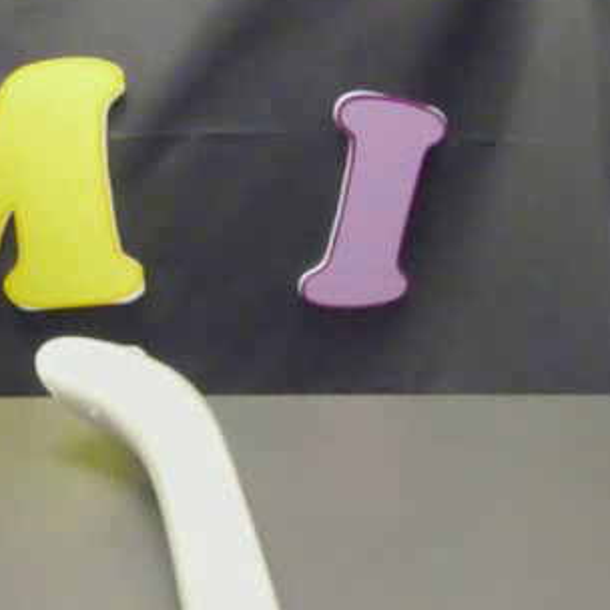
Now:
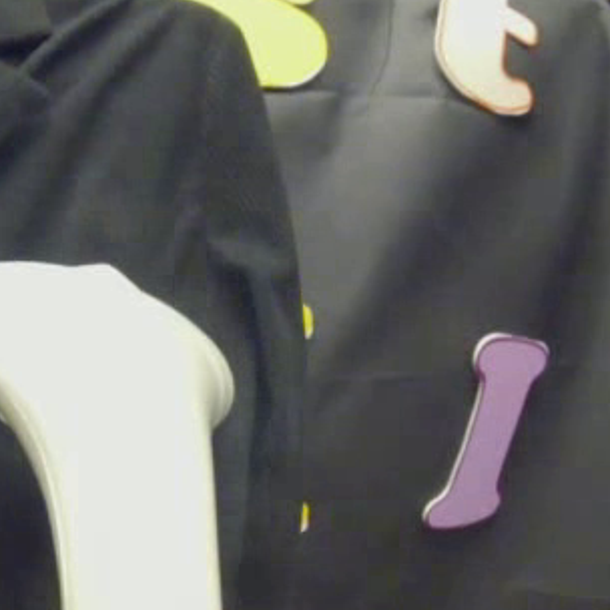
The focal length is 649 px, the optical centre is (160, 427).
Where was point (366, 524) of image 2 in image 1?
[224, 295]
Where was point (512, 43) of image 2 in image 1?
out of view
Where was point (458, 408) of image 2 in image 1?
[327, 171]
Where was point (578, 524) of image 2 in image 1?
[503, 313]
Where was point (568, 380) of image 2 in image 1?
[485, 155]
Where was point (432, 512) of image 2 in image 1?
[310, 287]
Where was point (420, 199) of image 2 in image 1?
out of view
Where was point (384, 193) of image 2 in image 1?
out of view
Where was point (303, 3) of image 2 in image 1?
out of view
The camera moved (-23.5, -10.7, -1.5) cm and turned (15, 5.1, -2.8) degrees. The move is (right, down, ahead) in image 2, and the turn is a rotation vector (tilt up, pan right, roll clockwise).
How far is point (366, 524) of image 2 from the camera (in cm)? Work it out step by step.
Same point in image 1: (224, 295)
Lens distortion: too large to triangulate
Estimated depth ≈ 76.5 cm
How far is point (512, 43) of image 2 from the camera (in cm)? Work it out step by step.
Same point in image 1: out of view, so can't triangulate
Estimated depth ≈ 65.5 cm
